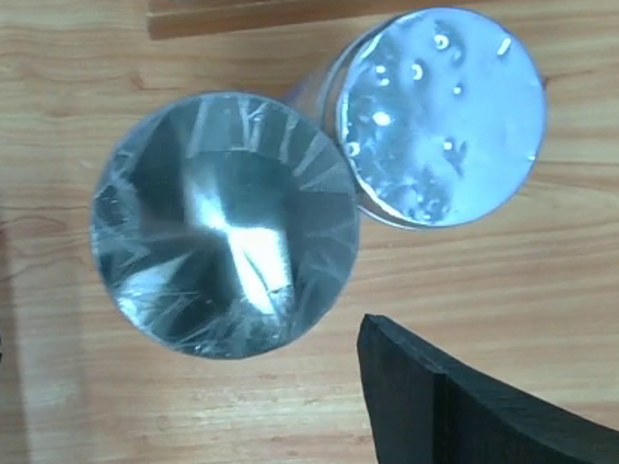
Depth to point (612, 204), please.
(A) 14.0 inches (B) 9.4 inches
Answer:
(A)
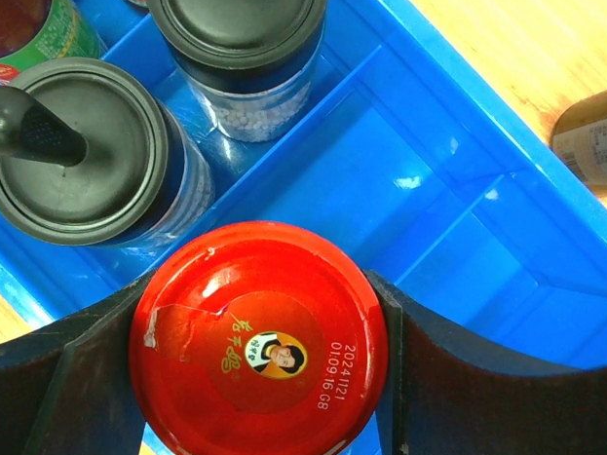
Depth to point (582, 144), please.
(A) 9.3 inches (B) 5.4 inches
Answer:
(A)
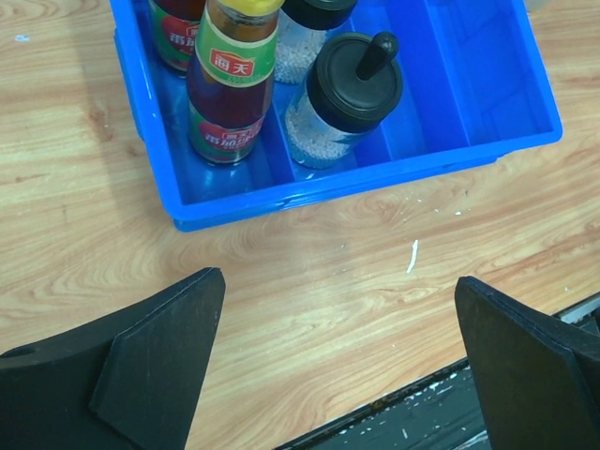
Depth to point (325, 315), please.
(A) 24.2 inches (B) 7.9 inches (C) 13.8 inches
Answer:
(C)
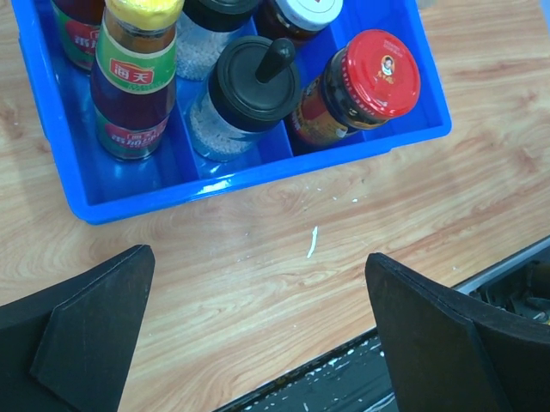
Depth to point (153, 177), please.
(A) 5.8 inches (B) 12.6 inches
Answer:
(B)
